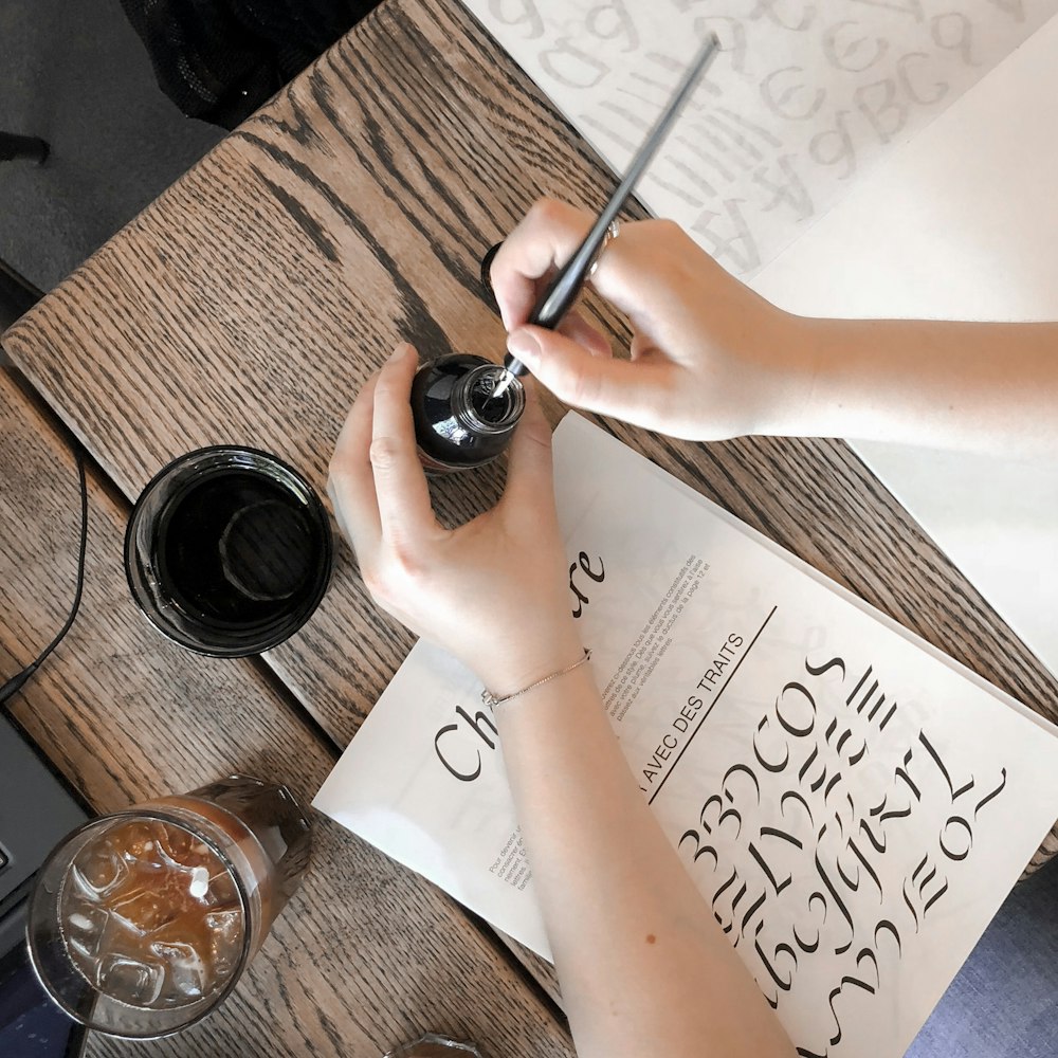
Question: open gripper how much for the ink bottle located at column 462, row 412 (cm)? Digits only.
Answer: 4.7

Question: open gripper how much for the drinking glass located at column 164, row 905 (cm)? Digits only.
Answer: 7.9

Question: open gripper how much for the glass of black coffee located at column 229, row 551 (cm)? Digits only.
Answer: 8.3

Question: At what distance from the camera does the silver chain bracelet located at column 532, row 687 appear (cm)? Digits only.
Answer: 45.2

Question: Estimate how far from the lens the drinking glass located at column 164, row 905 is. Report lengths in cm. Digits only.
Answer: 43.2

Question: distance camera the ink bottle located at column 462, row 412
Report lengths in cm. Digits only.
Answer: 41.7

